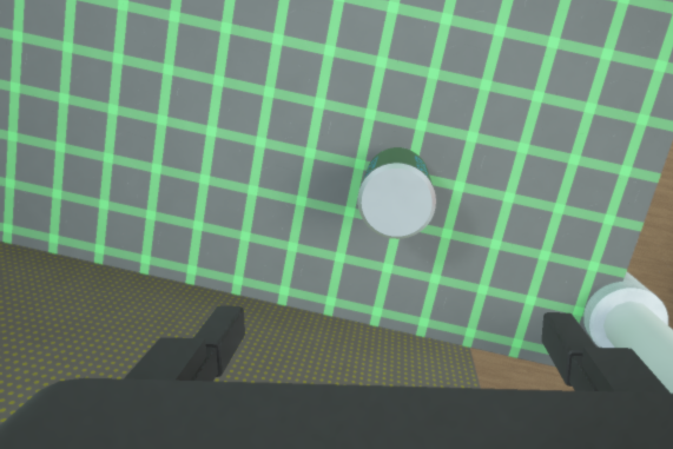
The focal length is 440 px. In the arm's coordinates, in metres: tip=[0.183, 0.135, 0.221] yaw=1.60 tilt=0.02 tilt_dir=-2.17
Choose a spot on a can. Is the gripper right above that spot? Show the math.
Can: at (396, 193)
Going straight down, the gripper lands at: (396, 173)
Gap right in the picture ≈ -0.001 m
Gap up in the picture ≈ -0.019 m
Picture right, in the arm's axes = (cos(yaw), sin(yaw)) = (cos(1.60), sin(1.60)) = (-0.029, 1.000)
Picture up, in the arm's axes = (-sin(yaw), cos(yaw)) = (-1.000, -0.029)
Move = gap right · picture right + gap up · picture up = -0.001 · (-0.029, 1.000) + (-0.019) · (-1.000, -0.029) = (0.019, 0.000) m
New position = tip + move = (0.183, 0.135) + (0.019, 0.000) = (0.202, 0.135) m
Distance to move = √(0.019² + 0.000²) = 0.019 m
Lined up (within 0.02 m)? 0.019 < 0.02, so yes
